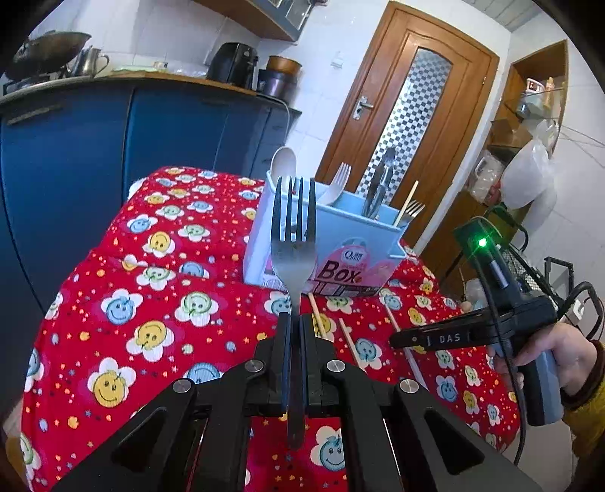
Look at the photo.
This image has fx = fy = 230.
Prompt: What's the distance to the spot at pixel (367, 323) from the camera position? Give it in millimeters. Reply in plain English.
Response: The camera is 256 mm from the spot at pixel (367, 323).

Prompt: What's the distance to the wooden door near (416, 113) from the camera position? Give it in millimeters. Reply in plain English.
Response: The camera is 1156 mm from the wooden door near (416, 113).

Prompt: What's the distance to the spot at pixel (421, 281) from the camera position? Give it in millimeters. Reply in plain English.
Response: The camera is 406 mm from the spot at pixel (421, 281).

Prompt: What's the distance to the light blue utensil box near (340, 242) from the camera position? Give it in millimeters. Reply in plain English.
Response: The camera is 227 mm from the light blue utensil box near (340, 242).

